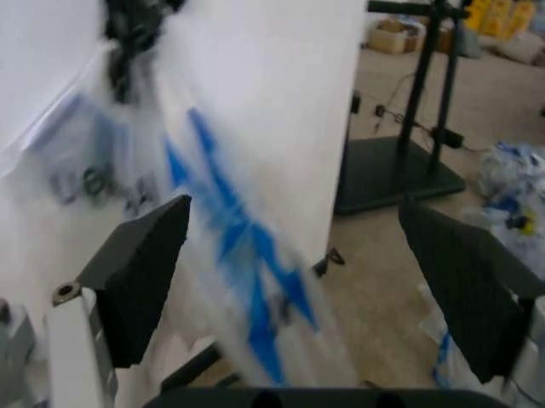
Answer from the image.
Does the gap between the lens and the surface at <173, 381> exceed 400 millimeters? Yes.
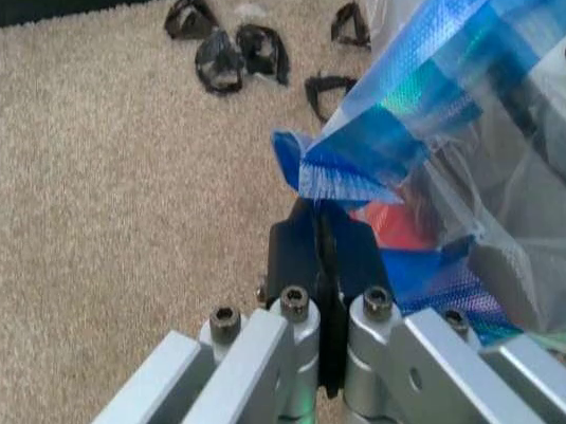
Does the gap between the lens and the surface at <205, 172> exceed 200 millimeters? Yes.
